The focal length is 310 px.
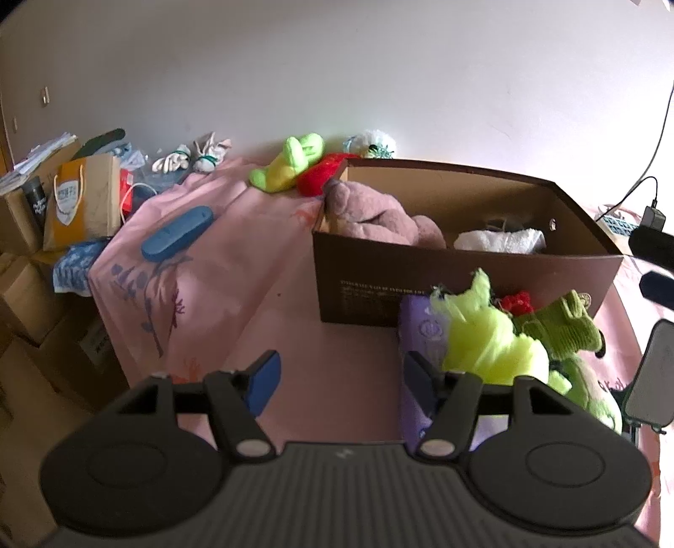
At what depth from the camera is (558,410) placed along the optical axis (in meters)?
0.07

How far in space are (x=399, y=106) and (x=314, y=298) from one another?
19.01 inches

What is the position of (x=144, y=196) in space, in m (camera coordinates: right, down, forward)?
(-0.472, -0.195, 0.598)

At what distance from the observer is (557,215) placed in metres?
0.37

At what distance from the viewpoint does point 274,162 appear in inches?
23.03

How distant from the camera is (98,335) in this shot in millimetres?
869

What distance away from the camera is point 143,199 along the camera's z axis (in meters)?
0.60

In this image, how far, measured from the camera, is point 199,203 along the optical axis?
56.3 cm

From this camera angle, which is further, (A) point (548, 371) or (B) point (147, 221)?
(B) point (147, 221)

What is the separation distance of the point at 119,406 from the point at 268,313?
0.899ft

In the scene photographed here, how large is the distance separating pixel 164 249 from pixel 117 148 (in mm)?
480

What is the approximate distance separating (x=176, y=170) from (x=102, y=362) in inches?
30.39

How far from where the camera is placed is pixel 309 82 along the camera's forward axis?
0.60 m

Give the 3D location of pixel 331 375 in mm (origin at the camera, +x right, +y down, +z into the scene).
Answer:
(-14, 85, 274)

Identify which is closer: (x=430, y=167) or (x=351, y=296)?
(x=351, y=296)

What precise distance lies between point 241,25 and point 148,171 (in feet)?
1.43

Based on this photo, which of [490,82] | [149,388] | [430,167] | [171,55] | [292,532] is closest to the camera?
[292,532]

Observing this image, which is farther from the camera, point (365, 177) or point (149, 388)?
point (365, 177)

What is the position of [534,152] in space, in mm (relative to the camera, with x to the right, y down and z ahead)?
(416, -286, 568)

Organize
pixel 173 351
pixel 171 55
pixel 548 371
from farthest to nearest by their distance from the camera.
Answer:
pixel 171 55 → pixel 173 351 → pixel 548 371

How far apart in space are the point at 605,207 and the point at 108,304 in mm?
1076

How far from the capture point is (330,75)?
57.8 centimetres

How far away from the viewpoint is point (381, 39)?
1.659 ft
